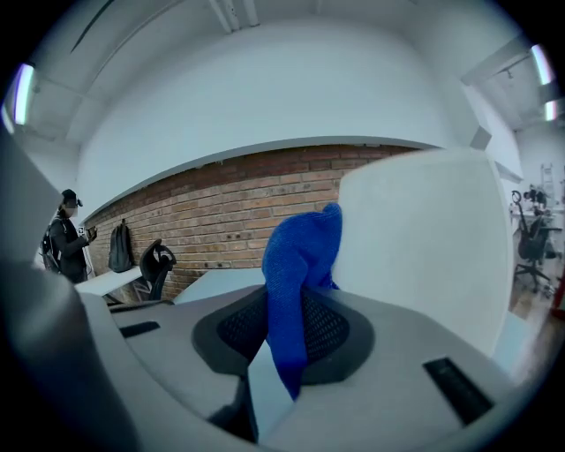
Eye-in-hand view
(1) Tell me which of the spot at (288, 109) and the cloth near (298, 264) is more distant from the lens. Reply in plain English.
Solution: Checking the spot at (288, 109) against the cloth near (298, 264), the farther from the camera turns out to be the spot at (288, 109).
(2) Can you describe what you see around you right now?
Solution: My gripper is holding up a piece of blue fabric in an office-like room. Behind it are a brick wall with a white wall above, a large white panel, and some tables and chairs. A person in dark clothes and a cap stands at the left, and there is a cluttered work area at the far right.
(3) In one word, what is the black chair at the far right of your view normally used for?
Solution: Sitting
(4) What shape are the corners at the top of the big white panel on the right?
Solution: Rounded
